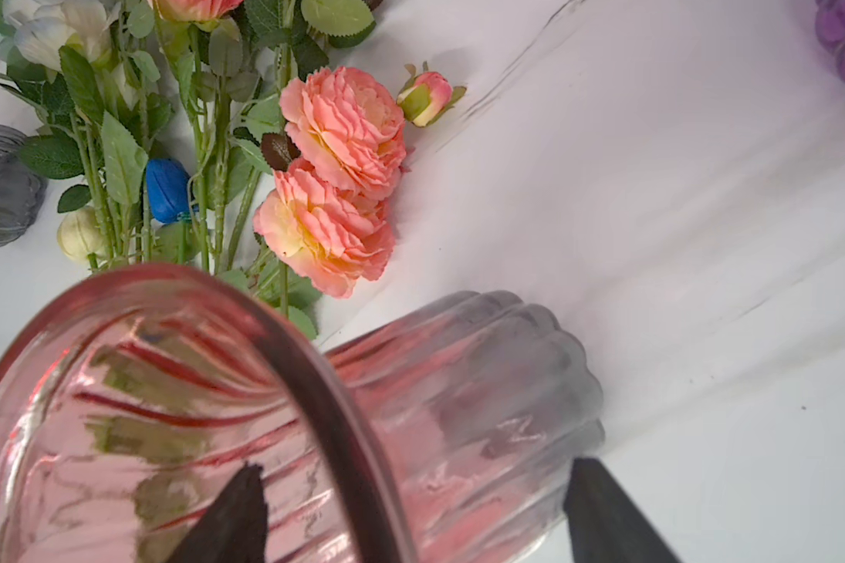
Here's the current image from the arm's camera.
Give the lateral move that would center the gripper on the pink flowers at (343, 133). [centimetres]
left by 3.7
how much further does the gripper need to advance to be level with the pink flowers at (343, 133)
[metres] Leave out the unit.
0.187
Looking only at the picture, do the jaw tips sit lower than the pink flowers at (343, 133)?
yes
